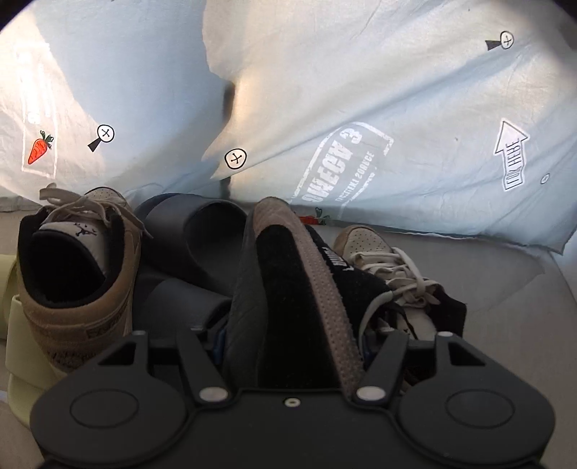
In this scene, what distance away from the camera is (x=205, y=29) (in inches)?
6.94

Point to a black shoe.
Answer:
[288, 288]

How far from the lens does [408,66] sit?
221mm

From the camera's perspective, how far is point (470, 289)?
1.122 ft

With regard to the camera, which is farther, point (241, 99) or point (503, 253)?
point (503, 253)

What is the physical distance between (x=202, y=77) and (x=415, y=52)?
0.746 ft

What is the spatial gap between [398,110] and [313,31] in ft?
0.46

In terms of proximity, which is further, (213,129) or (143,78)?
(213,129)

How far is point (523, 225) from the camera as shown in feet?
1.50

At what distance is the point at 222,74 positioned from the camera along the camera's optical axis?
0.23 metres

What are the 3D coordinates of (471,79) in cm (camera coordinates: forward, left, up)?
(22.4, -21.9, 21.1)

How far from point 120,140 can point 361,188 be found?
33.5 cm

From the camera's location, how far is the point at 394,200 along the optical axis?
38.9 centimetres

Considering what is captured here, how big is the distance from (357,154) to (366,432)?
0.33 meters

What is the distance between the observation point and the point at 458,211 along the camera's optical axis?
0.41m

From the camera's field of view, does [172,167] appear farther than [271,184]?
No

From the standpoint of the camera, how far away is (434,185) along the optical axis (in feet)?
1.20

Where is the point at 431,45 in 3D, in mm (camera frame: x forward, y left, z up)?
(196, -150, 222)

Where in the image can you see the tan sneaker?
[363,245]
